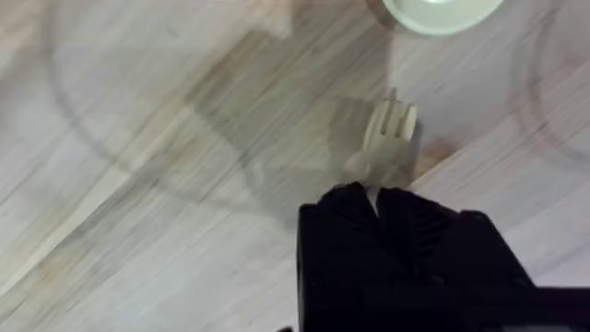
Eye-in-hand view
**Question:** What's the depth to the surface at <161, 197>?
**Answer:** 24.1cm.

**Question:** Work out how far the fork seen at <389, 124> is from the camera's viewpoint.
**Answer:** 19.5cm.

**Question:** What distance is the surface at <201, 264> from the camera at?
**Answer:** 27.1cm.

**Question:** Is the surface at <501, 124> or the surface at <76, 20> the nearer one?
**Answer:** The surface at <76, 20>.

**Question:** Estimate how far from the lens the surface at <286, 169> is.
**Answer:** 23.5cm.

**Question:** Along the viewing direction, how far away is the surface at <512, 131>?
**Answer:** 23.0cm.

